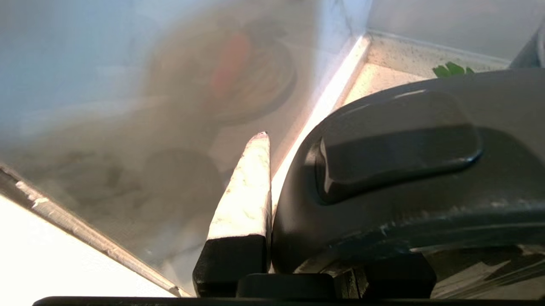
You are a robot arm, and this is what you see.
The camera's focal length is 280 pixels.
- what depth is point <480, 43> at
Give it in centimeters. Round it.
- Approximately 35 cm
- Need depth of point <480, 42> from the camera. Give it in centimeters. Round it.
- Approximately 35 cm
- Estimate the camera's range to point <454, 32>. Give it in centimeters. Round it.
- Approximately 36 cm
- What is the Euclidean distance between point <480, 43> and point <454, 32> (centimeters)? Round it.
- Approximately 3 cm
